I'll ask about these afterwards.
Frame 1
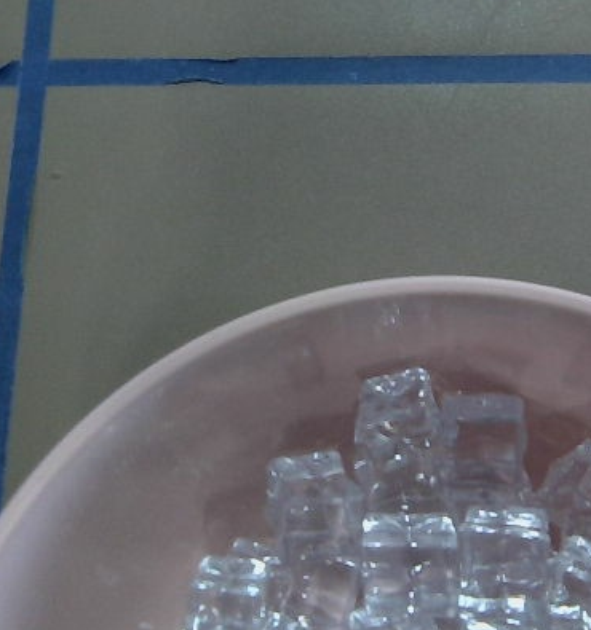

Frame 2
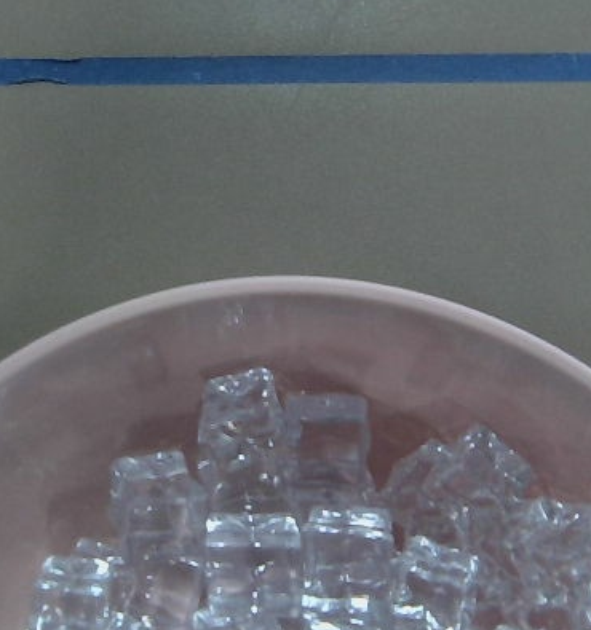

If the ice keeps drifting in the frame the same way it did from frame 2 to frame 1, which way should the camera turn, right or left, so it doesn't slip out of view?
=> right
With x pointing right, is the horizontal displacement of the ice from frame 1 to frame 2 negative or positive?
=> negative
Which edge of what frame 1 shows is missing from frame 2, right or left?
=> left
